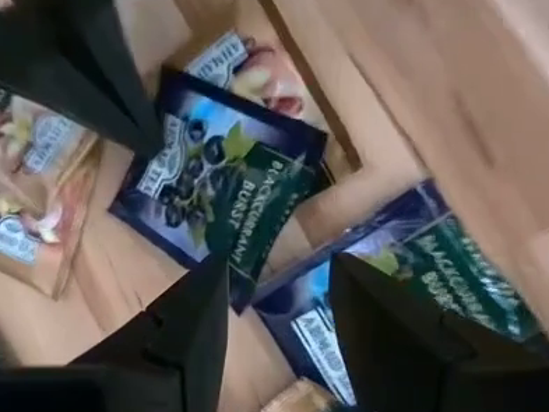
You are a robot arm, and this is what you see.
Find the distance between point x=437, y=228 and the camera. About 14.6 centimetres.
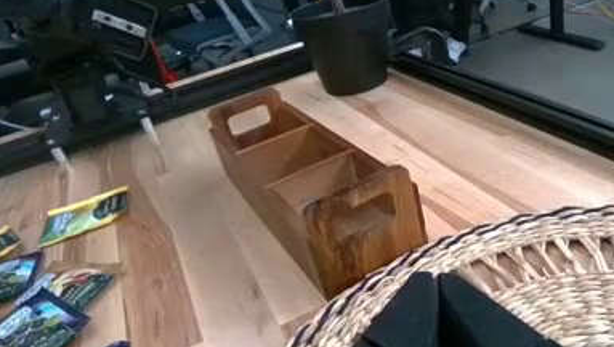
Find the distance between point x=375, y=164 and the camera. About 37.0 centimetres.
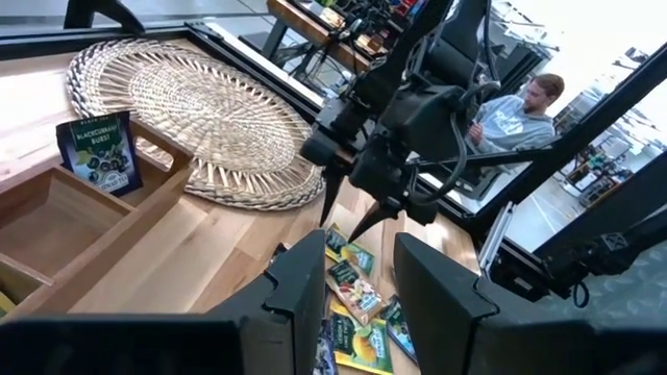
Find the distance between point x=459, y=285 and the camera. About 6.9 centimetres.
